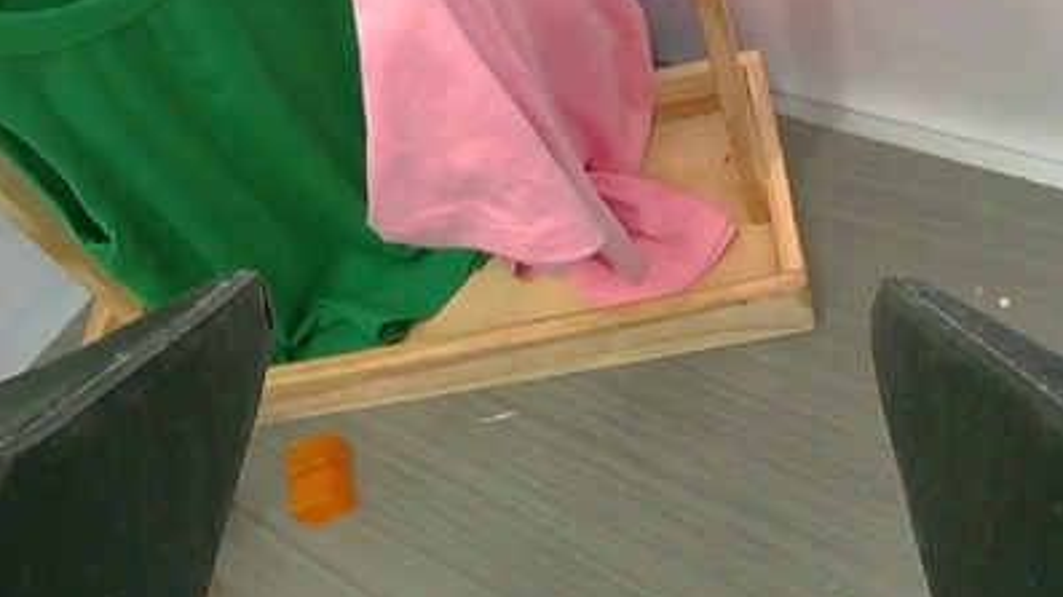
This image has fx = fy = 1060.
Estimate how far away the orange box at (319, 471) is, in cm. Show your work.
Real size ~ 5.8 cm
Edge pixels: (316, 438), (324, 520)
Size in the image = sqrt((324 - 316)**2 + (520 - 438)**2) = 82 px
Distance from the camera = focal length * real size / size in the image = 1060 * 5.8 / 82 = 75.0 cm
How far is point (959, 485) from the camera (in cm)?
11.6
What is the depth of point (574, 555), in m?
0.672
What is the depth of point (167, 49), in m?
0.641
